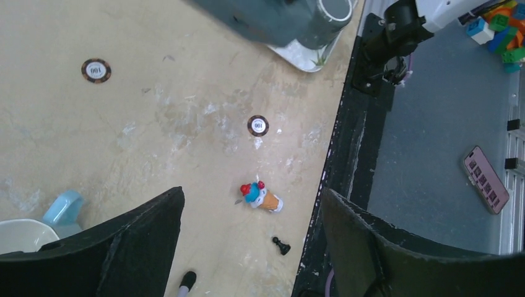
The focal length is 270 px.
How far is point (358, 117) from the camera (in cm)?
55.6
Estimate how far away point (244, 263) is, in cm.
43.8
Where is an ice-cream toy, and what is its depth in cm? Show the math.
Position in the image: (261, 199)
Endpoints: (252, 207), (268, 190)
Apparent size = √((268 - 252)² + (207 - 190)²) = 23 px
Actual size ≈ 3.7 cm
Distance from the camera = focal length · actual size / apparent size = 270 · 3.7 / 23 = 43.4 cm
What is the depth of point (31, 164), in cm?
36.3
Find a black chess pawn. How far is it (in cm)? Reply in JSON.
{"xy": [285, 247], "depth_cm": 44.9}
